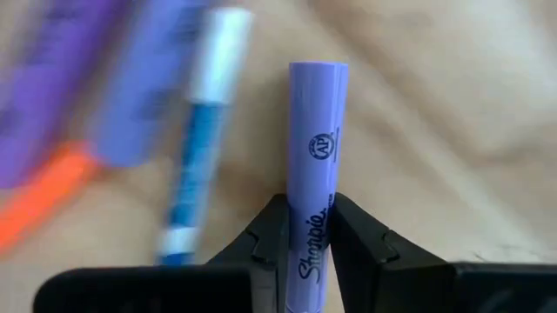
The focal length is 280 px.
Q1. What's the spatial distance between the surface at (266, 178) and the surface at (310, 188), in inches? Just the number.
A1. 1.0

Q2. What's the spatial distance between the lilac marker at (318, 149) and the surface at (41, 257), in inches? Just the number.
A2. 5.0

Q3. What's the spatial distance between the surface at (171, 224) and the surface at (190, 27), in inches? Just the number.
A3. 2.8

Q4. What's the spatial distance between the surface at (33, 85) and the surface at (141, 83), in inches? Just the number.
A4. 1.3

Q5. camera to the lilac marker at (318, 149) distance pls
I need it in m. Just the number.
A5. 0.084

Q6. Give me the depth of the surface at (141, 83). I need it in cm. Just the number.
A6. 8.9

